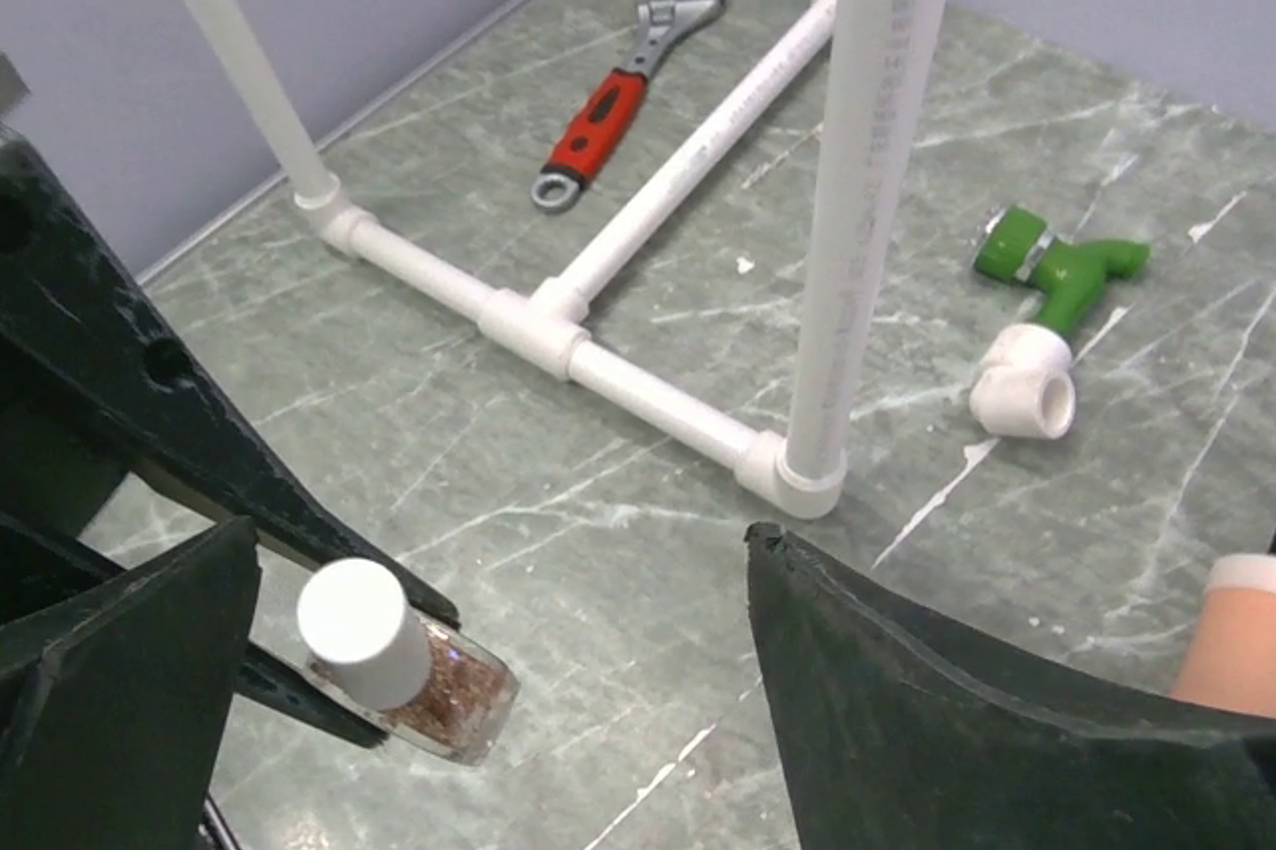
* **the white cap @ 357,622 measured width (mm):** 14
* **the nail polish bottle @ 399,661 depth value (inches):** 5.0
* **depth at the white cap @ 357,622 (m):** 0.122
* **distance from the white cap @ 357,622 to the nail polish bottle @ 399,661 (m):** 0.011
